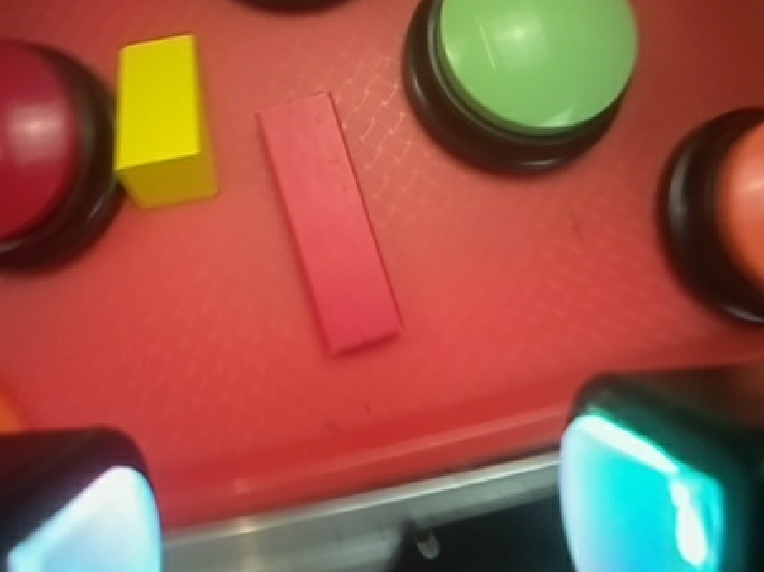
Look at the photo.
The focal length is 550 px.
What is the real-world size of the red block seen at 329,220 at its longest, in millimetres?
Estimated 94 mm.
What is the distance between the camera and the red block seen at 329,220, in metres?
Estimated at 0.201 m.
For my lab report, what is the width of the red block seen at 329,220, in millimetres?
My estimate is 28 mm.
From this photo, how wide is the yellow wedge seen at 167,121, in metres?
Something like 0.032 m.
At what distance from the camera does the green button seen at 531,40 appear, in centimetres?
Looks like 18.8 cm.
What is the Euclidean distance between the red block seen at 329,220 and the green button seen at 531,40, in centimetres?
Around 9.6 cm, point to point.
